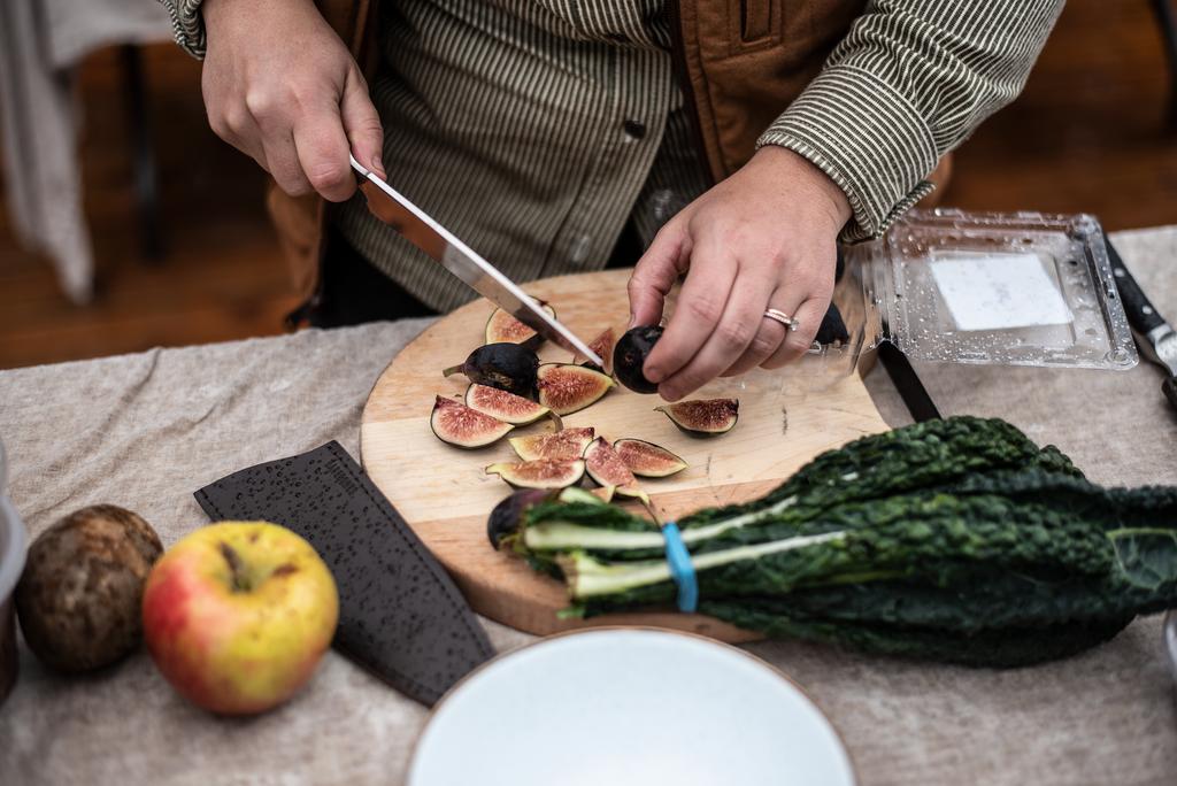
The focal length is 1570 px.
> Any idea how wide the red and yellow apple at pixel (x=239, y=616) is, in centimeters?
Looks like 8.2 cm.
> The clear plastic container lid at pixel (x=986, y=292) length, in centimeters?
16.3 cm.
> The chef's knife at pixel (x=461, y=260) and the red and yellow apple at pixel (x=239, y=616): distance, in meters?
I'd say 0.241 m.
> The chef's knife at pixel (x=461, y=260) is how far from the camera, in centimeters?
81.2 cm.
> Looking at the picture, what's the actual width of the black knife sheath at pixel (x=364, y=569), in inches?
I'd say 2.5 in.
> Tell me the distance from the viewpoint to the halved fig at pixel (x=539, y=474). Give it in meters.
It's about 0.780 m away.
